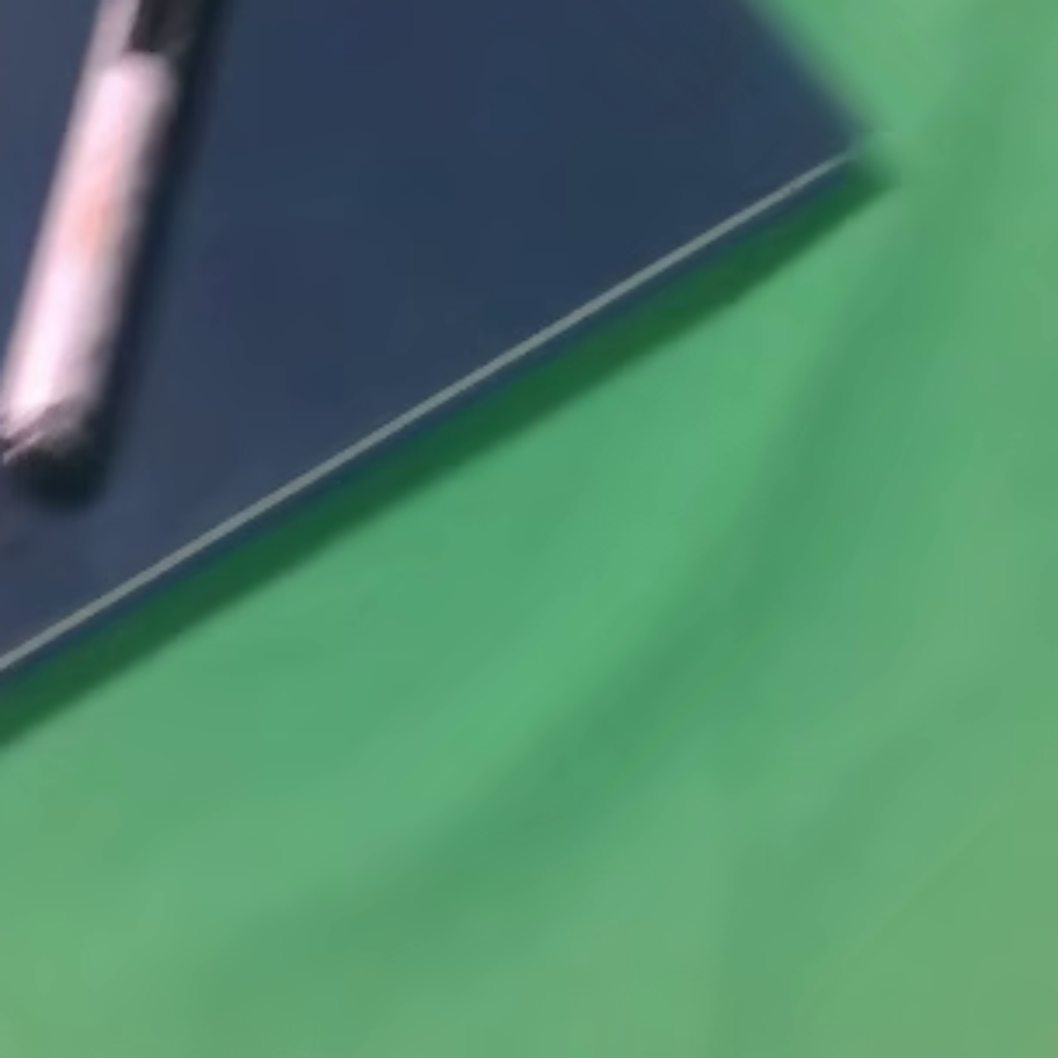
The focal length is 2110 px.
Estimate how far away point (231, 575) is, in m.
0.40
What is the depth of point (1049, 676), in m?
0.39
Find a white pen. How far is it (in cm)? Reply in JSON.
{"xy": [53, 384], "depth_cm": 38.7}
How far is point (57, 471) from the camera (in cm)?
39.6
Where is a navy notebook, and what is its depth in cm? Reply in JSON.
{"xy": [495, 106], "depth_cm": 42.7}
